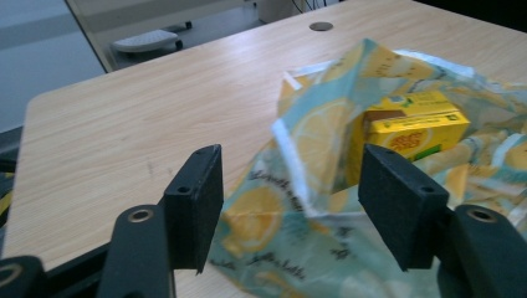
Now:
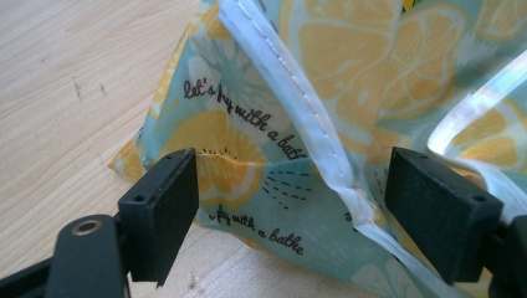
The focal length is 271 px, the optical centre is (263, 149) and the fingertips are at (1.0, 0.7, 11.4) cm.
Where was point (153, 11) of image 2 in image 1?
[213, 120]
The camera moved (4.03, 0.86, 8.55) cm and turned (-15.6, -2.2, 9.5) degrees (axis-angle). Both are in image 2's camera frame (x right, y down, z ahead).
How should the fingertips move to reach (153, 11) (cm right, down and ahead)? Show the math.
Same point in image 1: (213, 120)
Lens distortion: small
Corrected for the turn = (213, 120) rotated by (15.6, 2.2, -9.5) degrees = (210, 51)
Disparity in x = 210 - 153 = 57 px
Pixels from centre = 210 - 263 = -53 px
Depth = (focal length * move right - pixels from centre * move ahead) / disparity = (271 * 4.03 - (-53) * 8.55) / 57 = (1092.13 - (-453.15)) / 57 = 1545.28 / 57 = 27.1 cm
Right of the camera ~ -11.1 cm
Down from the camera ~ -14.0 cm
Offset = (right, down, depth) - fingertips = (-11.1, -14.0, 27.1) - (1.0, 0.7, 11.4) = (-12.1, -14.7, 15.7) cm
Is that point where the fingertips would close? no
